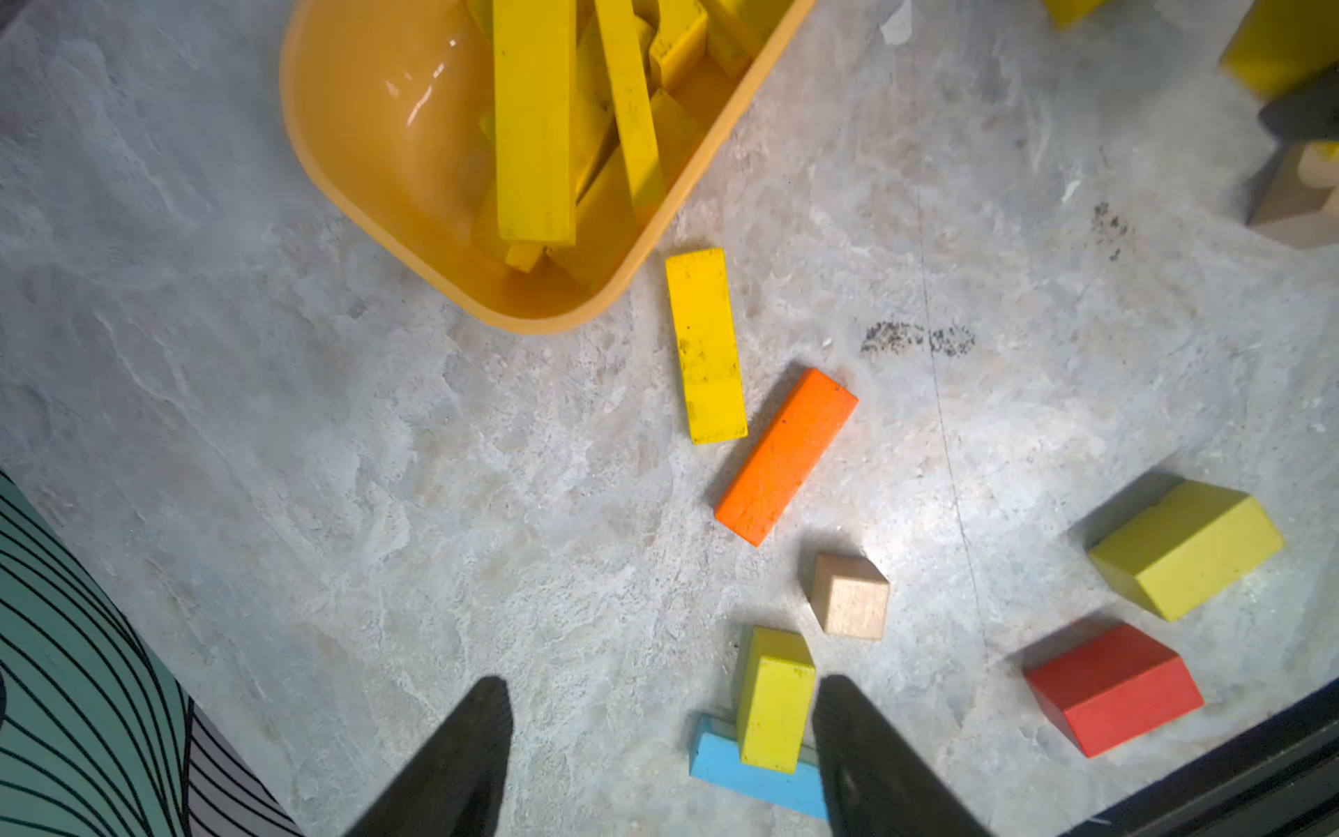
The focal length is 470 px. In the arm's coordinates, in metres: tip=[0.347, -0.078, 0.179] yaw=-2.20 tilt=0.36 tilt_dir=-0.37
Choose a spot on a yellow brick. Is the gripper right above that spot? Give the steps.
Yellow brick: pixel (778, 675)
Spot straight below the gripper: (691, 482)
Gap right in the picture ≈ 0.046 m
Gap up in the picture ≈ -0.087 m
Picture right, in the arm's axes = (cos(yaw), sin(yaw)) = (cos(-2.20), sin(-2.20)) = (-0.589, -0.808)
Picture up, in the arm's axes = (-sin(yaw), cos(yaw)) = (0.808, -0.589)
Move = gap right × picture right + gap up × picture up = 0.046 × (-0.589, -0.808) + (-0.087) × (0.808, -0.589) = (-0.097, 0.014) m
New position = tip + move = (0.347, -0.078) + (-0.097, 0.014) = (0.250, -0.064) m
Distance to move = √((-0.097)² + 0.014²) = 0.098 m
Lined up (within 0.02 m)? 0.098 ≥ 0.02, so no
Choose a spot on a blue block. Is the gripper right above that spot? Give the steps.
Blue block: pixel (792, 792)
Spot straight below the gripper: (691, 482)
Gap right in the picture ≈ 0.059 m
Gap up in the picture ≈ -0.160 m
Picture right, in the arm's axes = (cos(yaw), sin(yaw)) = (cos(-2.20), sin(-2.20)) = (-0.589, -0.808)
Picture up, in the arm's axes = (-sin(yaw), cos(yaw)) = (0.808, -0.589)
Move = gap right × picture right + gap up × picture up = 0.059 × (-0.589, -0.808) + (-0.160) × (0.808, -0.589) = (-0.164, 0.047) m
New position = tip + move = (0.347, -0.078) + (-0.164, 0.047) = (0.183, -0.031) m
Distance to move = √((-0.164)² + 0.047²) = 0.171 m
Lined up (within 0.02 m)? 0.171 ≥ 0.02, so no
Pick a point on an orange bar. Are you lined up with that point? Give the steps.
Orange bar: pixel (820, 405)
Spot straight below the gripper: (691, 482)
Gap right in the picture ≈ 0.065 m
Gap up in the picture ≈ 0.041 m
Picture right, in the arm's axes = (cos(yaw), sin(yaw)) = (cos(-2.20), sin(-2.20)) = (-0.589, -0.808)
Picture up, in the arm's axes = (-sin(yaw), cos(yaw)) = (0.808, -0.589)
Move = gap right × picture right + gap up × picture up = 0.065 × (-0.589, -0.808) + 0.041 × (0.808, -0.589) = (-0.005, -0.077) m
New position = tip + move = (0.347, -0.078) + (-0.005, -0.077) = (0.342, -0.155) m
Distance to move = √((-0.005)² + (-0.077)²) = 0.077 m
Lined up (within 0.02 m)? 0.077 ≥ 0.02, so no
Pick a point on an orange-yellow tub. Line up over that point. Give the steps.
Orange-yellow tub: pixel (388, 65)
Spot straight below the gripper: (691, 482)
Gap right in the picture ≈ -0.142 m
Gap up in the picture ≈ 0.191 m
Picture right, in the arm's axes = (cos(yaw), sin(yaw)) = (cos(-2.20), sin(-2.20)) = (-0.589, -0.808)
Picture up, in the arm's axes = (-sin(yaw), cos(yaw)) = (0.808, -0.589)
Move = gap right × picture right + gap up × picture up = -0.142 × (-0.589, -0.808) + 0.191 × (0.808, -0.589) = (0.238, 0.002) m
New position = tip + move = (0.347, -0.078) + (0.238, 0.002) = (0.585, -0.076) m
Distance to move = √(0.238² + 0.002²) = 0.238 m
Lined up already (within 0.02 m)? 0.238 ≥ 0.02, so no
